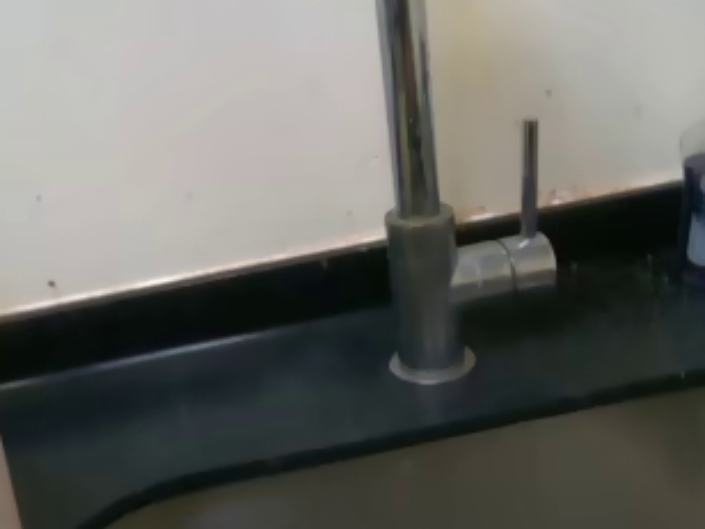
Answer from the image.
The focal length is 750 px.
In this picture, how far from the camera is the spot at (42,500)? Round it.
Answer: ~37 centimetres
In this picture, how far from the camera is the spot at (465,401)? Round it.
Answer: ~40 centimetres
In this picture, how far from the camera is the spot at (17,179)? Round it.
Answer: ~45 centimetres
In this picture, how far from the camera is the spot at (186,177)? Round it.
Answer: ~47 centimetres
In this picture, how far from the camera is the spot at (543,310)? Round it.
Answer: ~48 centimetres
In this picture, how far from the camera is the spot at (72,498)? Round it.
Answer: ~37 centimetres
